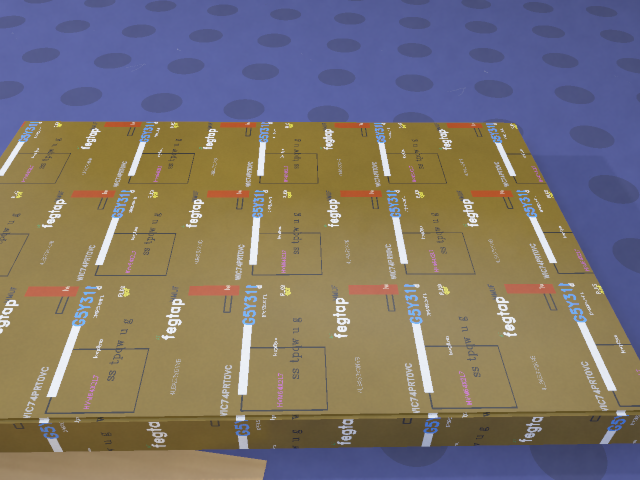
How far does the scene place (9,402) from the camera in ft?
0.57

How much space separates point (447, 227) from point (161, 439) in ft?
0.43

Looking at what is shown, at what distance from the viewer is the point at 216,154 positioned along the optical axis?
0.889 feet

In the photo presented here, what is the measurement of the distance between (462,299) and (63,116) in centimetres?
24.1

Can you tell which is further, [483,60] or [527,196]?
[483,60]

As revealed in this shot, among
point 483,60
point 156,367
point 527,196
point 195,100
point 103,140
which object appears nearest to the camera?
point 156,367

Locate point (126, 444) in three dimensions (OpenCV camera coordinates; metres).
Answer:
(-0.058, 0.061, 0.178)

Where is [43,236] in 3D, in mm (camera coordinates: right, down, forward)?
(-105, -1, 227)

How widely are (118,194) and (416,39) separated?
0.834ft

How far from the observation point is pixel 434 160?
0.27 m

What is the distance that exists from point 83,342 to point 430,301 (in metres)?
0.12

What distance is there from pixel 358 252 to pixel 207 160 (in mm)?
88

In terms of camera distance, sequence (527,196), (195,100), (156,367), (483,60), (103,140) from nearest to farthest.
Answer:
(156,367)
(527,196)
(103,140)
(195,100)
(483,60)

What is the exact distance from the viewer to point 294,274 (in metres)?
0.21

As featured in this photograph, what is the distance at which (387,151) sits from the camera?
276 millimetres

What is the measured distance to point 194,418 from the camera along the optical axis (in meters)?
0.17

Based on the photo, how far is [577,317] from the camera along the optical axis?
201mm

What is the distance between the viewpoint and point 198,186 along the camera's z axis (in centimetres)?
25.2

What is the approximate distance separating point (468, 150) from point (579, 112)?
107 mm

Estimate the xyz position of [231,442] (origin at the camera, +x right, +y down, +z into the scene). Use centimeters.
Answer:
(-2.6, 6.1, 17.9)

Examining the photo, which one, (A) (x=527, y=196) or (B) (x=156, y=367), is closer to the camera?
(B) (x=156, y=367)

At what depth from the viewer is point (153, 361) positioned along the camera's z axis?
0.18 metres

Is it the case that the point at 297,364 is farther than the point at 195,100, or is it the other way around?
the point at 195,100
